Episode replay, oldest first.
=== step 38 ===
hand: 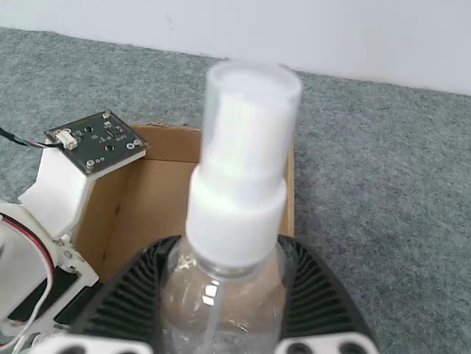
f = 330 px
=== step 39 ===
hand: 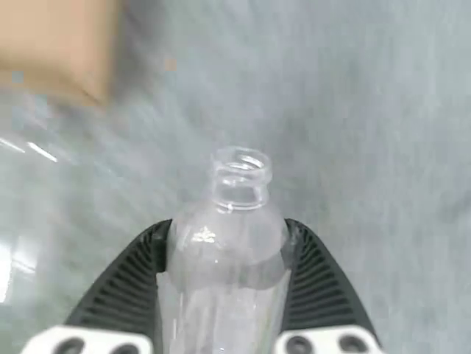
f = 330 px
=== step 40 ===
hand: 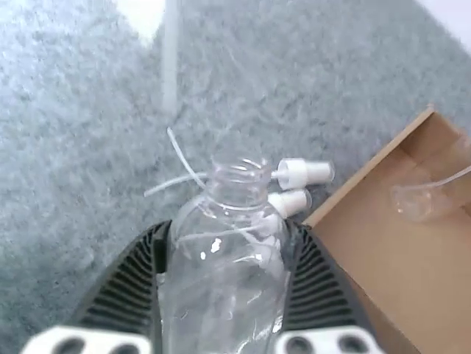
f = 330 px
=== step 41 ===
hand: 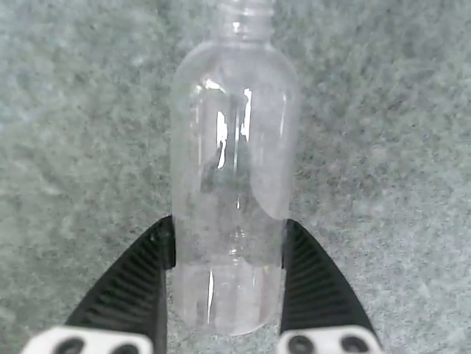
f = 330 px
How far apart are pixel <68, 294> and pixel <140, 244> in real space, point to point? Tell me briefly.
~0.068 m

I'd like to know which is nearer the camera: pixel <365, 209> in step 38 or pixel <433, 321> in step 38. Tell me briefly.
Looks like pixel <433, 321> in step 38.

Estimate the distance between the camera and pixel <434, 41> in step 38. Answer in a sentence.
I'd say 0.351 m.

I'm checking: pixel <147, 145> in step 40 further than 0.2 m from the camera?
yep

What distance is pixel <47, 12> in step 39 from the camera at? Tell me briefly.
Approximately 0.202 m.

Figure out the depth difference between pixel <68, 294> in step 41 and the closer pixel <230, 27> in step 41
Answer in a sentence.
It's 0.033 m deeper.

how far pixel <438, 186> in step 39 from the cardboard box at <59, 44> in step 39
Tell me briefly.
Close to 0.309 m.

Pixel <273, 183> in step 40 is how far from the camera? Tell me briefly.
Depth: 0.255 m.

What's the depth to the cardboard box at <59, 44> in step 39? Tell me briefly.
About 0.205 m from the camera.

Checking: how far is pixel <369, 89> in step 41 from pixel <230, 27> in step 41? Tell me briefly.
0.062 m

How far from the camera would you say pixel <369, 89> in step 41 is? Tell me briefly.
Approximately 0.136 m.

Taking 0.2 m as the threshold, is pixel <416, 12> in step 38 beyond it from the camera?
yep

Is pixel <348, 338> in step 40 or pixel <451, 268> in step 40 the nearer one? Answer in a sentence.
I'd say pixel <348, 338> in step 40.

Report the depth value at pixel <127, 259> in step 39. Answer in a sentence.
The depth is 0.104 m.

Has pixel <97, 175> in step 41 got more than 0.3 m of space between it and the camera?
nope

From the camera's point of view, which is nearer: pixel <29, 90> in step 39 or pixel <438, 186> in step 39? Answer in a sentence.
It looks like pixel <29, 90> in step 39 is nearer.

